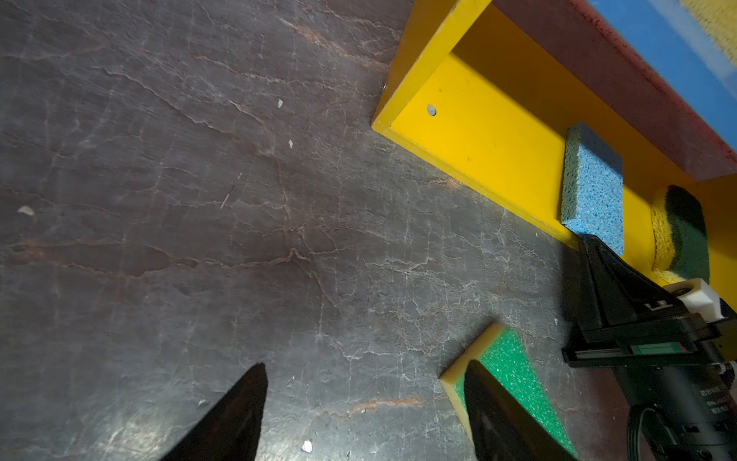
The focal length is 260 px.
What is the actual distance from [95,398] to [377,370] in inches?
5.90

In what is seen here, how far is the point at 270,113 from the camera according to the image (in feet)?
0.600

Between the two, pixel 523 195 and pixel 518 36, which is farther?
pixel 518 36

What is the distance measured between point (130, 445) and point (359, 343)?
0.125 meters

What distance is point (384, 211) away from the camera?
203mm

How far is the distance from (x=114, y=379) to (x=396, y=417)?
0.163m

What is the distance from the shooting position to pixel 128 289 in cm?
13.8

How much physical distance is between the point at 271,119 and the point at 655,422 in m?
0.341

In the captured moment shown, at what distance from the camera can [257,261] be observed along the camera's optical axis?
16.4 cm

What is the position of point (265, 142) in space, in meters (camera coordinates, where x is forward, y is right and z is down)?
(0.178, -0.069, -0.055)

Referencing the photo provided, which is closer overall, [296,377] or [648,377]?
[296,377]

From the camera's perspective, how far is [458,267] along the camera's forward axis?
0.721 ft

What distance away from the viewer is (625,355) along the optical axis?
20.0 cm

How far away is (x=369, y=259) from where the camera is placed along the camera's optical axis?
19.1 centimetres

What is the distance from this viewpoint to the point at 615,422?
0.259 meters

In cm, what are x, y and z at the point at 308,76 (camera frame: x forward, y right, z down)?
(19.9, -4.4, -10.9)

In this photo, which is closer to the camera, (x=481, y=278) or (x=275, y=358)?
(x=275, y=358)

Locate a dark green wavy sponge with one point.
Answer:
(686, 236)
